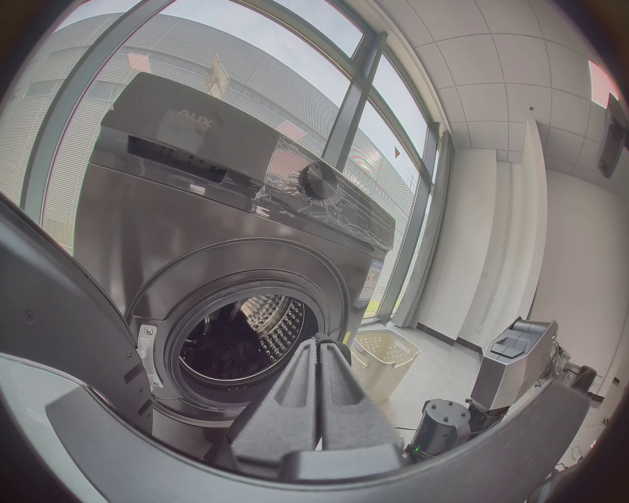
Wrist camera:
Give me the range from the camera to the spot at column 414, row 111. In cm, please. 146.5 cm or so.
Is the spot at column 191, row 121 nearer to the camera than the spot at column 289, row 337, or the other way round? The spot at column 191, row 121 sits closer.
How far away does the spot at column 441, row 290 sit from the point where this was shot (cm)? Looks like 186.4 cm.
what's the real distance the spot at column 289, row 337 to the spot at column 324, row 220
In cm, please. Close to 34.9 cm.
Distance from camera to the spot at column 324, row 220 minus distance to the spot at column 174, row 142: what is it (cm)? by 14.9 cm
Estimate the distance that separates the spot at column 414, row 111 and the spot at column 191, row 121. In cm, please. roughly 241.6 cm
